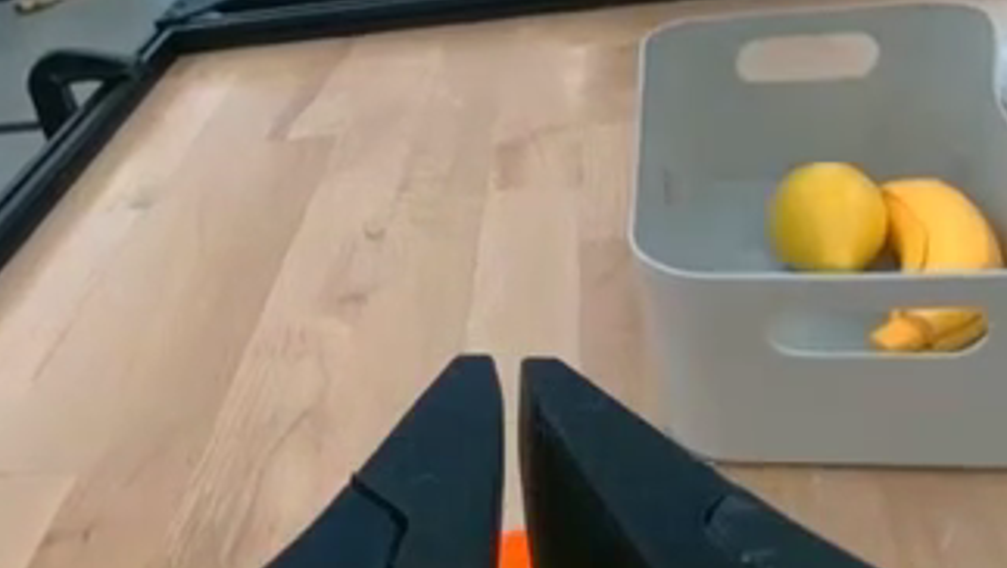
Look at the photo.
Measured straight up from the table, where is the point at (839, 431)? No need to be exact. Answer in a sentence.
Measured up from the table, the point at (839, 431) is at 2 cm.
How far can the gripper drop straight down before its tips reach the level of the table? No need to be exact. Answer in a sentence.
The tool tip's height over the table is 18 cm.
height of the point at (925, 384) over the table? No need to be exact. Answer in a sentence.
The point at (925, 384) is 4 cm above the table.
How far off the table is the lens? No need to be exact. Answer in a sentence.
The lens's height over the table is 26 cm.
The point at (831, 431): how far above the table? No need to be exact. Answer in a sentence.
The point at (831, 431) is 2 cm above the table.
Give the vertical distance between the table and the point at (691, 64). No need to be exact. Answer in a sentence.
The point at (691, 64) is 6 cm above the table.
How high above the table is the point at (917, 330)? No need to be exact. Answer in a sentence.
Relative to the table, the height of the point at (917, 330) is 5 cm.
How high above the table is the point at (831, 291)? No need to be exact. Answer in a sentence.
The point at (831, 291) is 8 cm above the table.
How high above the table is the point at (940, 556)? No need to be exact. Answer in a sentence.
Measured up from the table, the point at (940, 556) is at 0 cm.
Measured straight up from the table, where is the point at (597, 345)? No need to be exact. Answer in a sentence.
Relative to the table, the height of the point at (597, 345) is 0 cm.
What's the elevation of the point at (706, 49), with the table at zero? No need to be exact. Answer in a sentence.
Relative to the table, the height of the point at (706, 49) is 7 cm.
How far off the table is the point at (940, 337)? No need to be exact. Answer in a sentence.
Relative to the table, the height of the point at (940, 337) is 5 cm.
